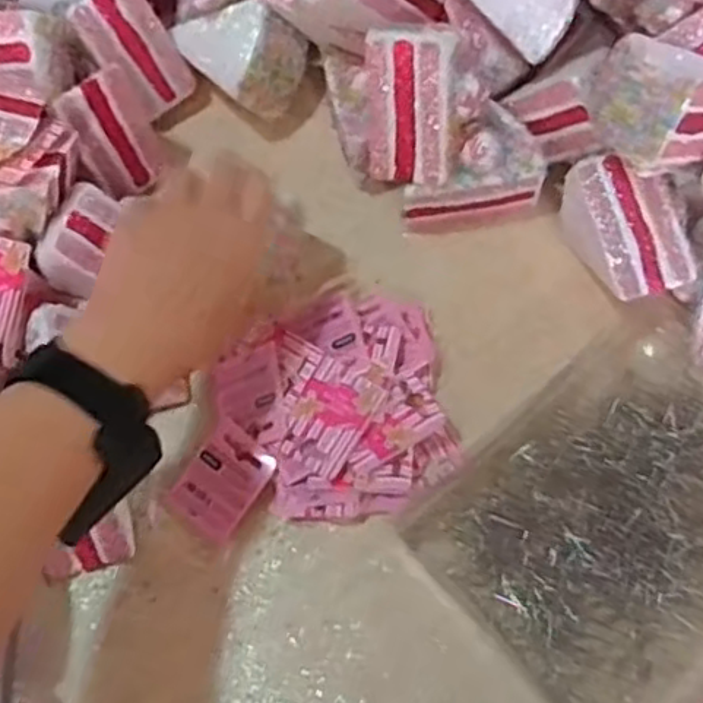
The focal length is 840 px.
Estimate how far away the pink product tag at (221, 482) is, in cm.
48.7
